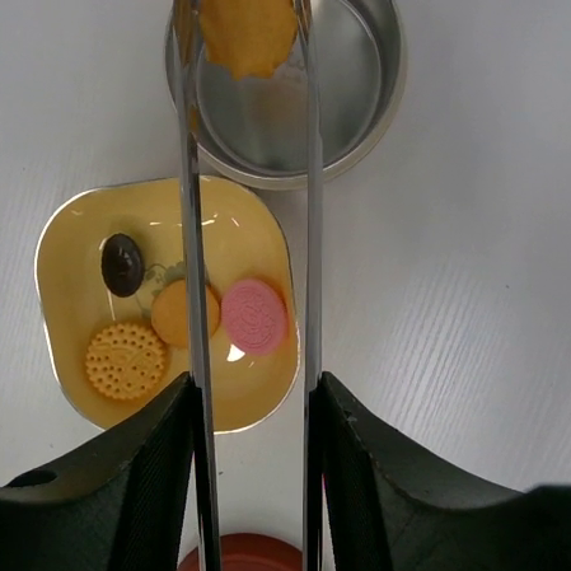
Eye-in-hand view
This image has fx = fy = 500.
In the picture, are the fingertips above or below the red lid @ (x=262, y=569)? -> The fingertips appear above the red lid @ (x=262, y=569) in the picture.
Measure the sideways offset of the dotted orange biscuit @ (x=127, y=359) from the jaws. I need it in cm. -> Best guess: 7.9 centimetres to the left.
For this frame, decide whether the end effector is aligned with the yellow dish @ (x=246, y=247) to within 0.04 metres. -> No.
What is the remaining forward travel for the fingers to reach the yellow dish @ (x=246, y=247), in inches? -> The yellow dish @ (x=246, y=247): 5.1 inches.
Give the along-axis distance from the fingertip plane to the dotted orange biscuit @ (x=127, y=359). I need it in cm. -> Approximately 8.9 centimetres.
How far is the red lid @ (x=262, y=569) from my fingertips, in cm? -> The gap is 22.8 centimetres.
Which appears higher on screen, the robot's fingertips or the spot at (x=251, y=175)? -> In the picture, the spot at (x=251, y=175) appears higher than the robot's fingertips.
